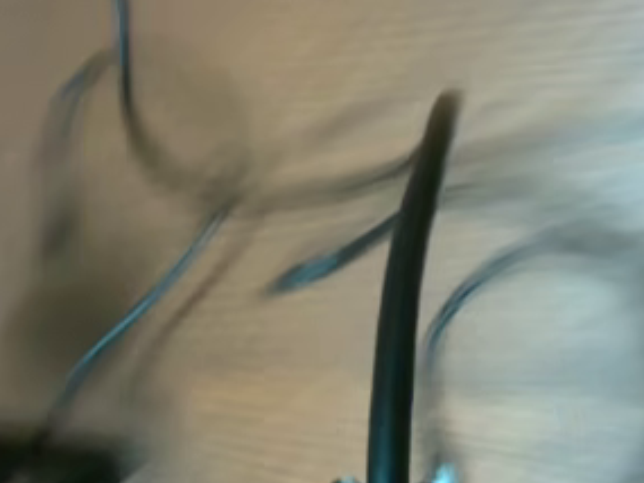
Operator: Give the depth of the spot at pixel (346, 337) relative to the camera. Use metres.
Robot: 0.336 metres.
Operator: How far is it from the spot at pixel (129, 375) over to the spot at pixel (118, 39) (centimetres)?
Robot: 17.7 centimetres.
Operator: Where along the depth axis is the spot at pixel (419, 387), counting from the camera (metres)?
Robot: 0.318 metres.
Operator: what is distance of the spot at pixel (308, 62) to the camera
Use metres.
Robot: 0.336 metres.
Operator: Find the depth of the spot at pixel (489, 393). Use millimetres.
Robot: 301 millimetres.
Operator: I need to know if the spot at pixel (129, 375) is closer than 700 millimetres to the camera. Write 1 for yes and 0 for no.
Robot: 1
